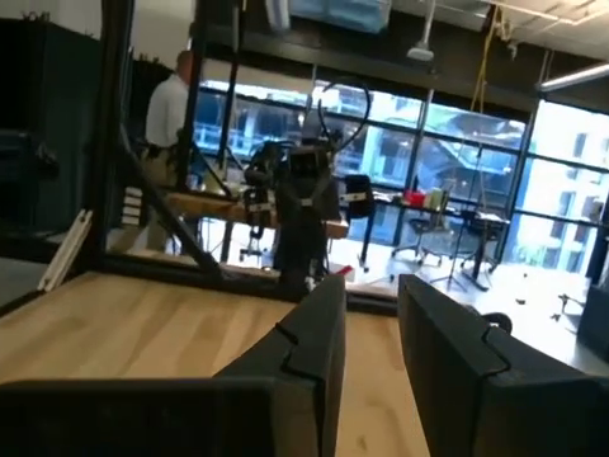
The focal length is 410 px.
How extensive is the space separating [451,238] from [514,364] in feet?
14.439

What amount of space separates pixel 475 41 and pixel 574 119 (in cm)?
137.9

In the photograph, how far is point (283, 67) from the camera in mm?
4297

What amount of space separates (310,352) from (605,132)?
5401mm

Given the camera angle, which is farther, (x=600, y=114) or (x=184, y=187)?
(x=600, y=114)

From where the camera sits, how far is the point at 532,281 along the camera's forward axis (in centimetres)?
417.4

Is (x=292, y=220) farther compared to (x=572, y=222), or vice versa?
(x=572, y=222)

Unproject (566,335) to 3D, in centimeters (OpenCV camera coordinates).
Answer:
(214.3, 87.8, 319.6)

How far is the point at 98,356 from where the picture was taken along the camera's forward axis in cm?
49.3

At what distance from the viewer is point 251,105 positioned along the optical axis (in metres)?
4.204

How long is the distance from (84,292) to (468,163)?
4342 millimetres

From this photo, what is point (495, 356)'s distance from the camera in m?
0.062

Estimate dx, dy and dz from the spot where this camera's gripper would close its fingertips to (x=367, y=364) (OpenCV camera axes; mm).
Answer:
(68, 171, 462)

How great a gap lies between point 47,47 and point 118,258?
2692 millimetres

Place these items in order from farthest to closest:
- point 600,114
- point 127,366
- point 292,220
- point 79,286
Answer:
point 600,114 > point 79,286 > point 292,220 > point 127,366

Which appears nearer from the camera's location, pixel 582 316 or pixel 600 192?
pixel 582 316

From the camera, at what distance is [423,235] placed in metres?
4.206

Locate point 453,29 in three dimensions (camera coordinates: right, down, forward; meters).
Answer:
(1.598, -2.128, 4.282)

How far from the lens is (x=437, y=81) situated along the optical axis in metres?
4.322

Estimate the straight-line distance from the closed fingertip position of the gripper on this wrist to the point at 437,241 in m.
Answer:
4.318

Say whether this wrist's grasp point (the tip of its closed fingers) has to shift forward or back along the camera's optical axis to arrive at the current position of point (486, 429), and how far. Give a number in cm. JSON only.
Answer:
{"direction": "back", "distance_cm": 5.1}

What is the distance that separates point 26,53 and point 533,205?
15.192 feet

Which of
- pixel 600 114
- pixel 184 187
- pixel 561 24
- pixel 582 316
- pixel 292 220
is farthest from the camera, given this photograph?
pixel 600 114

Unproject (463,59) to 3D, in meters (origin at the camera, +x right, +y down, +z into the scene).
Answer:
(1.715, -1.824, 4.299)

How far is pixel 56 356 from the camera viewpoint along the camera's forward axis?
0.482 m

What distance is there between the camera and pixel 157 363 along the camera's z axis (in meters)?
0.496

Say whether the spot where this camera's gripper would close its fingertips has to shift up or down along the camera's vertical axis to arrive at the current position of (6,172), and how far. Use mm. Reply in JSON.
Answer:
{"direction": "up", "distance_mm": 121}
